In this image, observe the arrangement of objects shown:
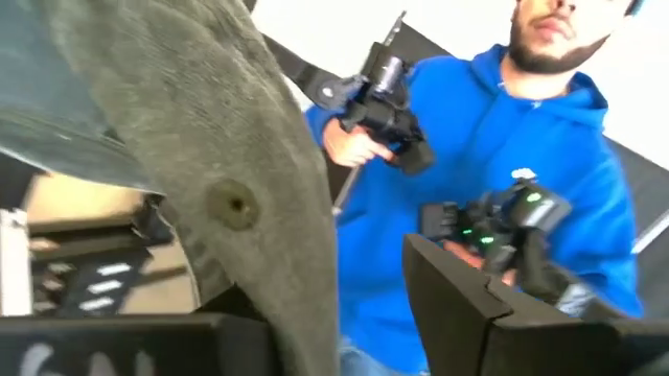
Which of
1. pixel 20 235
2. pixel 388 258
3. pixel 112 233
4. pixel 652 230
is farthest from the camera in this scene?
pixel 652 230

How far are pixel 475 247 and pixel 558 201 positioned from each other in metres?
0.135

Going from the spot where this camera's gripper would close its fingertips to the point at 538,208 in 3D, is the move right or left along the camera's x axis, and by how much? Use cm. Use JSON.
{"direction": "right", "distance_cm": 27.9}

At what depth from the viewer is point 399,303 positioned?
2.219 feet

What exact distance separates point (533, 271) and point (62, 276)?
2.236 ft

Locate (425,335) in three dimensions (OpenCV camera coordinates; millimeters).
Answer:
(23, 38, 88)

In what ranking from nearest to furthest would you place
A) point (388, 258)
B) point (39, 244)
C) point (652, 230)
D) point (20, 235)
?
point (20, 235) < point (39, 244) < point (388, 258) < point (652, 230)

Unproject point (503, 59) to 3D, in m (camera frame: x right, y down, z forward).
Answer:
(0.366, -0.290, 0.738)

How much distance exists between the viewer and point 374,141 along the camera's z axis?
64.8 cm

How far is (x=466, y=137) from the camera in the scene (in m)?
0.721

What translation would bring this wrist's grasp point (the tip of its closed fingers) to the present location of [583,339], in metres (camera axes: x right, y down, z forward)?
(0.020, -0.001, -0.068)

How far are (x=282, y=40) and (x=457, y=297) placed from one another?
7.509 feet

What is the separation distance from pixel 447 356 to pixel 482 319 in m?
0.020

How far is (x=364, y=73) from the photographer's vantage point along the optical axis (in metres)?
0.583

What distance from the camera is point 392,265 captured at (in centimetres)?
70.2

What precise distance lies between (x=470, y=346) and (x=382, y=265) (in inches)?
26.02

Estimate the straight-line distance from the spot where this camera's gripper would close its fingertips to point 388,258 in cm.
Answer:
62.1

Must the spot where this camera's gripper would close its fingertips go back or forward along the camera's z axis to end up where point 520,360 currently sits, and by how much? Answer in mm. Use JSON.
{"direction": "back", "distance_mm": 57}

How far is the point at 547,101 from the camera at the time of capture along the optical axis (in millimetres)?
696

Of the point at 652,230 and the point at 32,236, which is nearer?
the point at 32,236

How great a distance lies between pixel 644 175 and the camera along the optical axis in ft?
5.301

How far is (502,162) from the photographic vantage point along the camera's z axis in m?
0.692

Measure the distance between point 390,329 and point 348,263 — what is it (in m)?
0.160

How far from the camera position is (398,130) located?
62.3 centimetres

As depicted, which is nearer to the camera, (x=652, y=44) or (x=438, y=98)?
(x=438, y=98)

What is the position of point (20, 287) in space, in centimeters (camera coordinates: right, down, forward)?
(-37.9, 11.6, 40.2)

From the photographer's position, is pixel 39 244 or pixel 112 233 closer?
pixel 39 244
